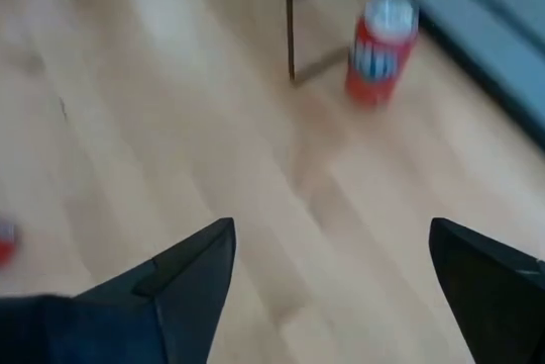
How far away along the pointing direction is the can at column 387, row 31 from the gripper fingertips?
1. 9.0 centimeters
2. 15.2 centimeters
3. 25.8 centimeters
3
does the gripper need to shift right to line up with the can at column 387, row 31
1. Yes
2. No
1
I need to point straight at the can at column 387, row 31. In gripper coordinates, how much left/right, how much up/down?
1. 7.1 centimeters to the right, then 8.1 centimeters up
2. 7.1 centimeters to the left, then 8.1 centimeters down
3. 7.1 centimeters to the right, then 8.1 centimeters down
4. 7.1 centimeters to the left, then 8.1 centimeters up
1
